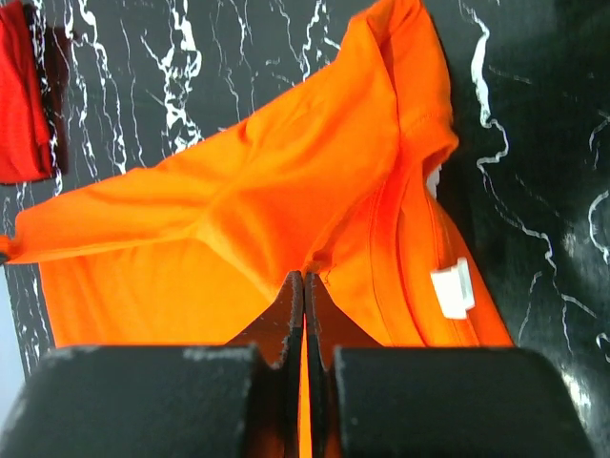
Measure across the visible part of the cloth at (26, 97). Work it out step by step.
Actual size ≈ 19.9 cm
Opposite edges: (26, 23), (26, 180)
Apparent size = 180 - 23 = 157 px
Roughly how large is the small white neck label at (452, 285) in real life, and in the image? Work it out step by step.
Actual size ≈ 2.8 cm
Opposite edges: (449, 267), (458, 319)
Apparent size = √((458 - 449)² + (319 - 267)²) = 53 px
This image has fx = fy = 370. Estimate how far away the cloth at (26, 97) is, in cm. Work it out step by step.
Depth = focal length · actual size / apparent size = 370 · 19.9 / 157 = 46.9 cm
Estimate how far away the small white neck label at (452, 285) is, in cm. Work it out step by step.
Depth = focal length · actual size / apparent size = 370 · 2.8 / 53 = 19.5 cm
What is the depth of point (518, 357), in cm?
3.4
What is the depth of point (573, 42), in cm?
18.2
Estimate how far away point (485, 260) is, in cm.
21.6
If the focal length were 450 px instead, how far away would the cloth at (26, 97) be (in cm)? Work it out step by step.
Depth = focal length · actual size / apparent size = 450 · 19.9 / 157 = 57.0 cm
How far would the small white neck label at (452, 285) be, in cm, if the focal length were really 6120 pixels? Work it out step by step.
Depth = focal length · actual size / apparent size = 6120 · 2.8 / 53 = 323.3 cm
